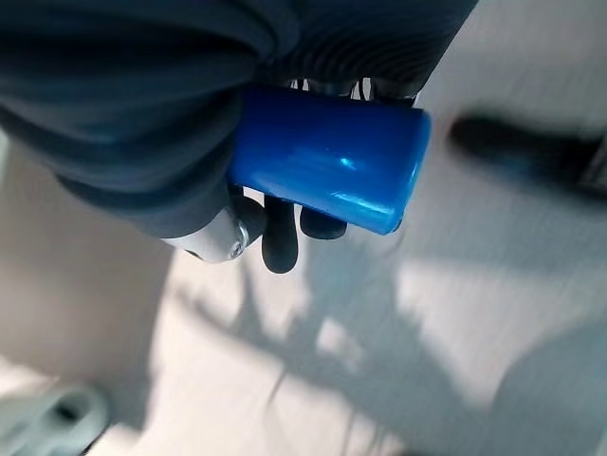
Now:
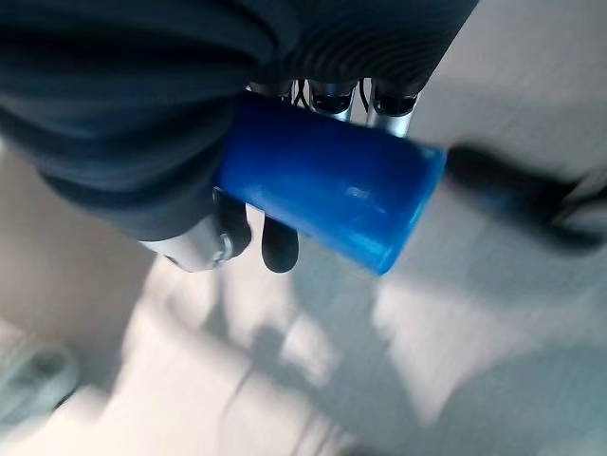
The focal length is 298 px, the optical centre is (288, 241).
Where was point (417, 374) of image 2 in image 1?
[456, 360]
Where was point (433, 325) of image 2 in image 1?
[466, 307]
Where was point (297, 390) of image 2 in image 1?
[333, 391]
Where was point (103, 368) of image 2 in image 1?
[138, 390]
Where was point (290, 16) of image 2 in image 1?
on the gripper
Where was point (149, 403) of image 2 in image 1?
[187, 419]
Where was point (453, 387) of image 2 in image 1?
[496, 368]
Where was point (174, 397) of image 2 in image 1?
[211, 411]
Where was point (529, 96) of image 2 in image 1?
[535, 55]
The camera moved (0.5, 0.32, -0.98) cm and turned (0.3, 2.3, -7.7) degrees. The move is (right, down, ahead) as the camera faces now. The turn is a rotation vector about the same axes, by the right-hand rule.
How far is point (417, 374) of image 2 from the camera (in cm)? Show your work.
Same point in image 1: (456, 360)
Lens distortion: small
Without the rotation = (456, 360) rotated by (-0.3, -2.3, 7.7) degrees = (424, 380)
Parallax in x = 424 − 417 = 7 px, too small to triangulate
Depth ≈ 43.8 cm
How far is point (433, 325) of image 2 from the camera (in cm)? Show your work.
Same point in image 1: (466, 307)
Lens distortion: small
Without the rotation = (466, 307) rotated by (-0.3, -2.3, 7.7) degrees = (440, 329)
Parallax in x = 440 − 433 = 7 px, too small to triangulate
Depth ≈ 44.1 cm
